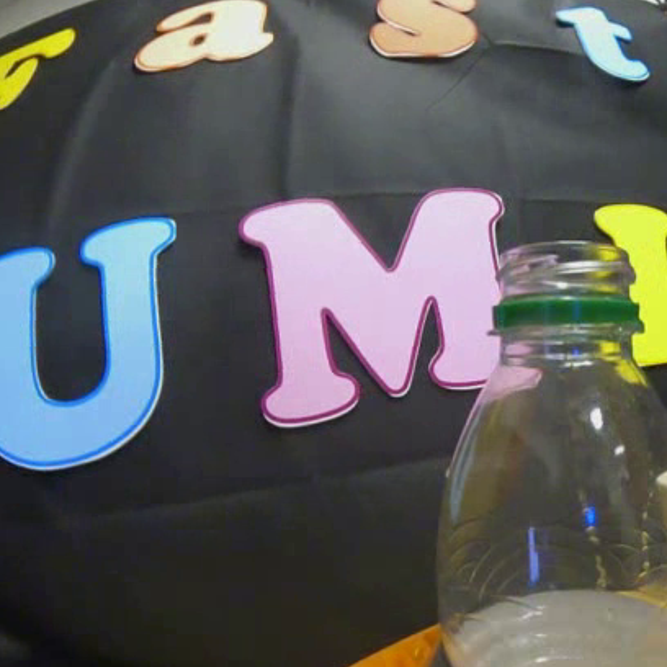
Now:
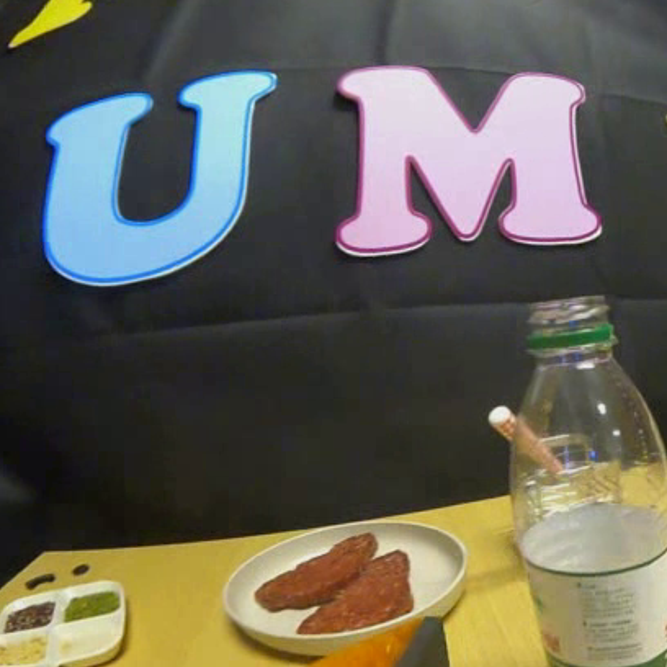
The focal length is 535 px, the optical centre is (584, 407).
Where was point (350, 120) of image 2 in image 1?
[258, 270]
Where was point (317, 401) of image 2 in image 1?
[277, 573]
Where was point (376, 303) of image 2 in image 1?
[318, 472]
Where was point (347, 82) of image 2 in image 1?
[249, 225]
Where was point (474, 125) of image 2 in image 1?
[389, 262]
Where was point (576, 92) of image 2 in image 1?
[493, 205]
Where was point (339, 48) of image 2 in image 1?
[237, 182]
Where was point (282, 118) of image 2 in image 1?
[188, 272]
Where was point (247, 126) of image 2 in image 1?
[153, 286]
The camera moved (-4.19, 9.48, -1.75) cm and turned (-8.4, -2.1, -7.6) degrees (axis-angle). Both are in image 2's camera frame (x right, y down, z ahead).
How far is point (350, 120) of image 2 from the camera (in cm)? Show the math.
In image 1: (258, 270)
Lens distortion: too large to triangulate
Estimated depth ~ 51.1 cm
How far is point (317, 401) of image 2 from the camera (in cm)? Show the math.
In image 1: (277, 573)
Lens distortion: too large to triangulate
Estimated depth ~ 53.9 cm
